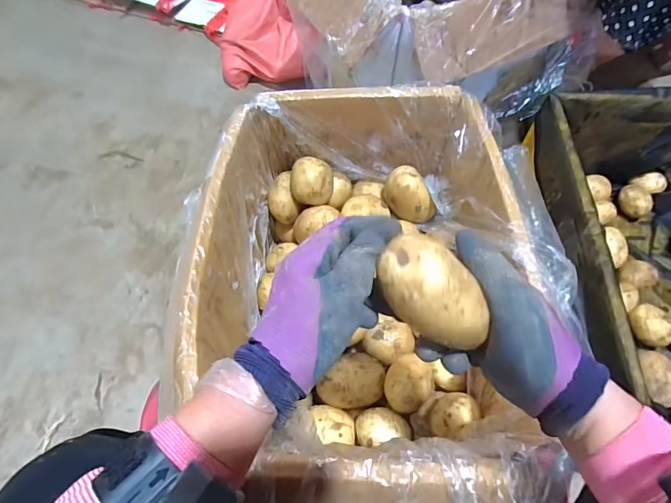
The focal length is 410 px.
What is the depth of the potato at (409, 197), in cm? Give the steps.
Endpoints: (394, 169), (421, 223)
True size ≈ 9.6 cm
Size in the image = sqrt((421 - 394)^2 + (223 - 169)^2) = 60 px
Distance = focal length * true size / size in the image = 410 * 9.6 / 60 = 65.6 cm
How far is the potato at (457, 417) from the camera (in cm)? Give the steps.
Endpoints: (429, 415), (480, 415)
True size ≈ 6.6 cm
Size in the image = 480 - 429 = 51 px
Distance = focal length * true size / size in the image = 410 * 6.6 / 51 = 53.1 cm
